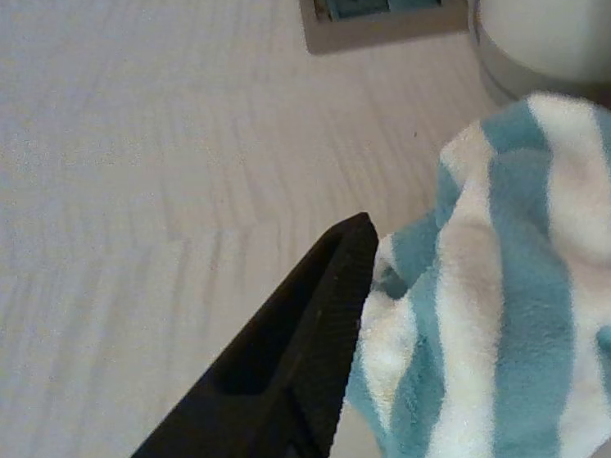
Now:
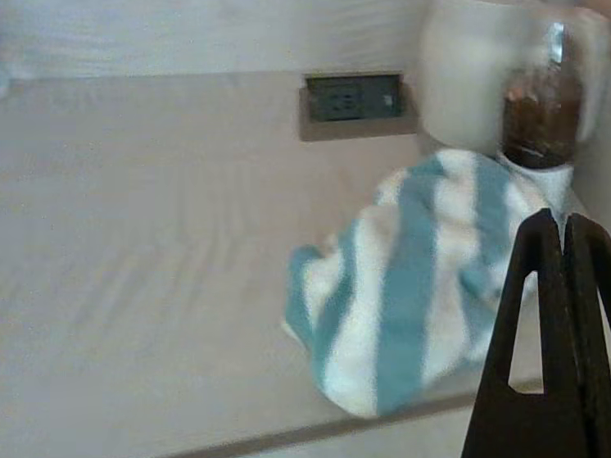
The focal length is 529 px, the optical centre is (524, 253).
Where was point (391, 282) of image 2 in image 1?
[504, 383]
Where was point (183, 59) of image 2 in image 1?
out of view
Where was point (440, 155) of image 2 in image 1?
[533, 105]
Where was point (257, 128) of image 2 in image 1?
[247, 36]
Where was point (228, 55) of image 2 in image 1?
out of view
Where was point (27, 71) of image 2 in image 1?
out of view
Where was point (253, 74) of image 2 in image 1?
out of view
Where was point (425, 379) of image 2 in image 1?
out of view
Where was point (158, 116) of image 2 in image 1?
[105, 25]
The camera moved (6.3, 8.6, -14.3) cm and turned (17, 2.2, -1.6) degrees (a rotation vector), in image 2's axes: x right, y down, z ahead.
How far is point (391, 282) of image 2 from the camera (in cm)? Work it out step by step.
In image 1: (504, 383)
Lens distortion: small
Corrected for the turn = (504, 383) rotated by (-17, -2.2, 1.6) degrees = (473, 568)
Parallax in y = 568 - 282 = 286 px
Pixels from centre = 568 - 253 = 315 px
Depth = (focal length * move down - pixels from centre * move ahead) / parallax = (529 * 8.6 - 315 * (-14.3)) / 286 = (4549.4 - (-4504.5)) / 286 = 9053.9 / 286 = 31.7 cm
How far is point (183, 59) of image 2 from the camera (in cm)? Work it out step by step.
In image 1: out of view, so can't triangulate
Estimated depth ~ 60.5 cm
